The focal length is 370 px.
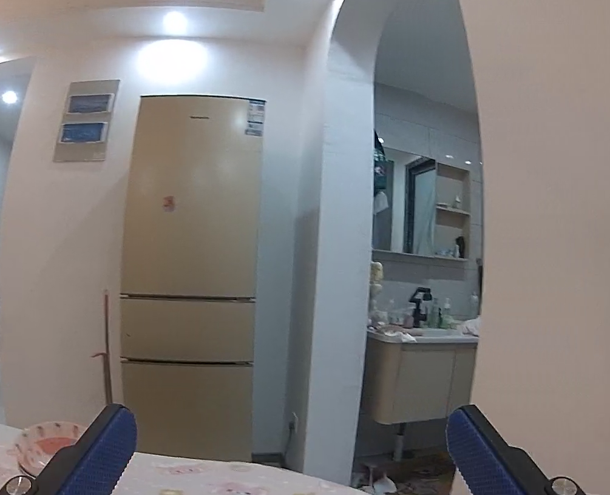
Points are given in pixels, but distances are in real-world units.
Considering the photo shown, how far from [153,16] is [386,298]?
2.077m

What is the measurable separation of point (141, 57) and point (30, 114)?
2.436 ft

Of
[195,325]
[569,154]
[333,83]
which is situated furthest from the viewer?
[333,83]

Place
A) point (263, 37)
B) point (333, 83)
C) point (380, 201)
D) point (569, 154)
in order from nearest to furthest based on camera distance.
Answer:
point (569, 154), point (333, 83), point (380, 201), point (263, 37)

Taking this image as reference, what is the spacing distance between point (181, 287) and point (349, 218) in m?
0.743

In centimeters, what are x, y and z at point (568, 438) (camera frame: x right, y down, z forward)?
(34.4, 22.8, 34.2)

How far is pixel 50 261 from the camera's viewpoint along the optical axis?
1.632 m

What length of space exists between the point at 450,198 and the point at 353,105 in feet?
3.129

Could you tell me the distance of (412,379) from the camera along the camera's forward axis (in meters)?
1.574

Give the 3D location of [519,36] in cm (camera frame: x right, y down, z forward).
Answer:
(34.8, -35.9, 46.7)

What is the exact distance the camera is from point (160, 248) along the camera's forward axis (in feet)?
4.318

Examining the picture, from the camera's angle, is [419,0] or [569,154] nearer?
[569,154]

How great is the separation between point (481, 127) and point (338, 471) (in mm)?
1541

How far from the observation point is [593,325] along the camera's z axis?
1.134 feet

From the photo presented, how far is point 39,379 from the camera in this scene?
154.2 centimetres

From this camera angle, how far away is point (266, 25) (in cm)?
185.1

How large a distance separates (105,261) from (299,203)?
3.412ft

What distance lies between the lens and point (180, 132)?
1.369m

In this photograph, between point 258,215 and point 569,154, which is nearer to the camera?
point 569,154

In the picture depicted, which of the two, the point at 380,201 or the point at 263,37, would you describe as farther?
the point at 263,37

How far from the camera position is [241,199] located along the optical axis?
1403 mm

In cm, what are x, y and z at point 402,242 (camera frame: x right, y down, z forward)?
(56.5, -3.8, 211.6)

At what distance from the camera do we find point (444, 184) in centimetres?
220.3
